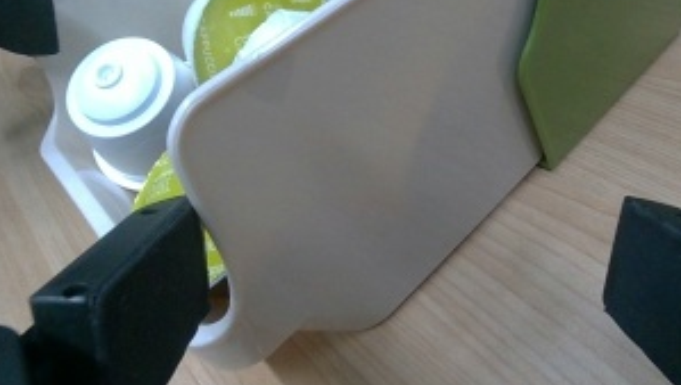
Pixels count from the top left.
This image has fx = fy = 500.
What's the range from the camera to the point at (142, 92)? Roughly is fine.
~0.15 meters.
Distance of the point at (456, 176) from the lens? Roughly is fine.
~0.15 meters.
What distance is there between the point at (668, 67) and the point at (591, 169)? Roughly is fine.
~0.08 meters.
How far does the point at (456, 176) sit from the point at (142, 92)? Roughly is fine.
~0.10 meters.
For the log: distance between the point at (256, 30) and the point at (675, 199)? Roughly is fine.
~0.16 meters.
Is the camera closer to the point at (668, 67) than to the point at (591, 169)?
No.
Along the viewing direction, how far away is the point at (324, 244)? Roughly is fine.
~0.11 meters.
